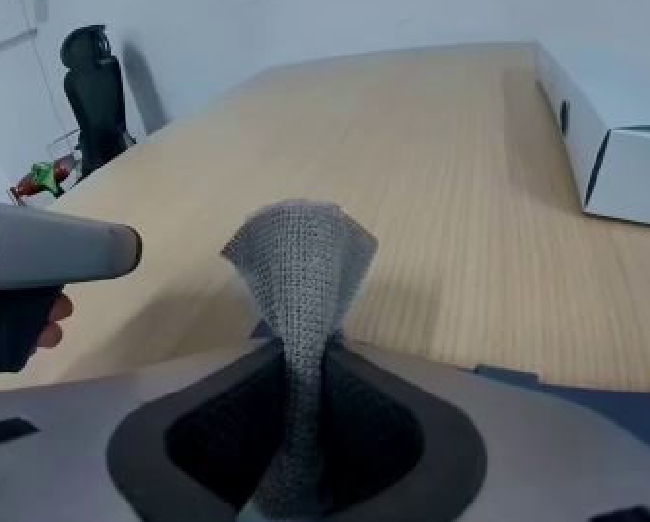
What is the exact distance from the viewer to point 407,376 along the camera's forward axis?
3.14 inches

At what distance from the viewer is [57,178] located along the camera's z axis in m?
0.94

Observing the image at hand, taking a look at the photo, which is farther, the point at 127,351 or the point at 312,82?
the point at 312,82

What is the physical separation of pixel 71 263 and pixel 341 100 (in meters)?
0.42

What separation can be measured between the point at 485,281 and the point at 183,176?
1.117 ft

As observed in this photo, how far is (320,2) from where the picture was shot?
62.8 cm

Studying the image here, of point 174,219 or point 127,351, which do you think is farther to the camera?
point 174,219

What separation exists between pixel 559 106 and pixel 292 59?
0.84m

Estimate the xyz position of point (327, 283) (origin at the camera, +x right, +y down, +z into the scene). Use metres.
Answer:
(0.001, 0.008, 0.107)

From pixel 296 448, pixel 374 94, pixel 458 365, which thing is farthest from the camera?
pixel 374 94

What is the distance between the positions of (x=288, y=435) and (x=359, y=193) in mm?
178

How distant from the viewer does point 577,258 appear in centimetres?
14.4

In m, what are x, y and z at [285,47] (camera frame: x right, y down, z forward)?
(-0.122, -0.670, 0.771)

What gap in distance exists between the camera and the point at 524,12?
1.514ft

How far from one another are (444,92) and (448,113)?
0.08 m

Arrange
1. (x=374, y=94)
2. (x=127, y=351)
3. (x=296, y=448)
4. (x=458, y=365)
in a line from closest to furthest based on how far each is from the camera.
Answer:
(x=296, y=448)
(x=458, y=365)
(x=127, y=351)
(x=374, y=94)

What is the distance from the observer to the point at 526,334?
0.420 ft

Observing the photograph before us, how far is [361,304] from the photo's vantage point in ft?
0.53

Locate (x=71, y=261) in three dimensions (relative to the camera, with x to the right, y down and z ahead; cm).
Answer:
(-10.1, 0.5, 9.6)

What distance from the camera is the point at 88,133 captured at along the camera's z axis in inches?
38.67

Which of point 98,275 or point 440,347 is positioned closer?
point 98,275

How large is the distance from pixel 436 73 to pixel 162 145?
505 mm

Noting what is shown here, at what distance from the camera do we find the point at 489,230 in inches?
6.88
